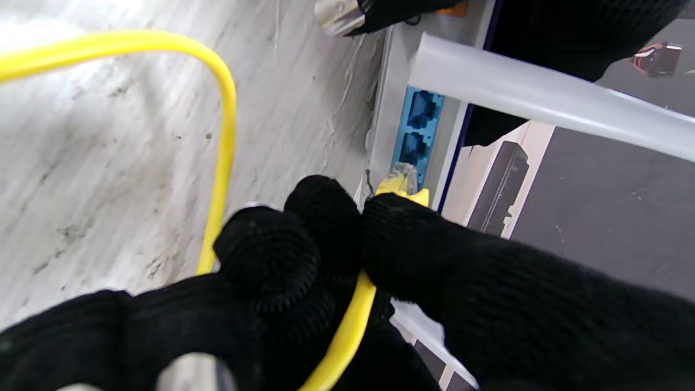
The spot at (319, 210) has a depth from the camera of 3.8 inches.
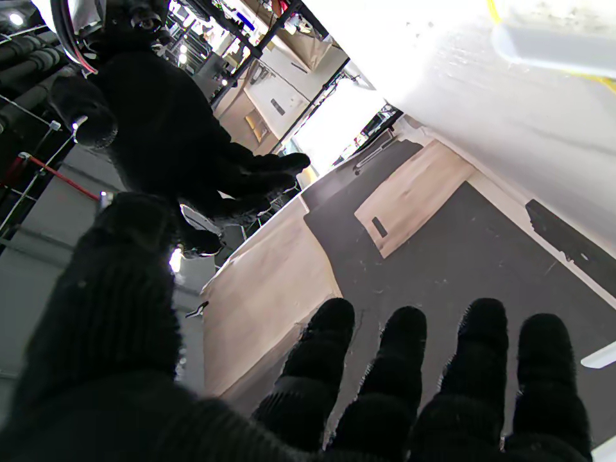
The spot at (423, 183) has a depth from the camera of 36.1 inches.
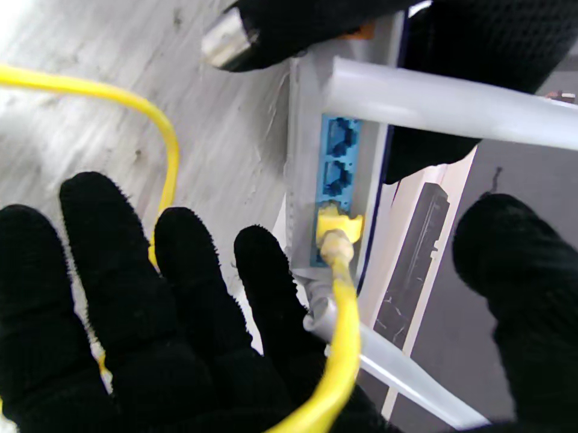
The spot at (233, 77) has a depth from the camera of 6.7 inches.
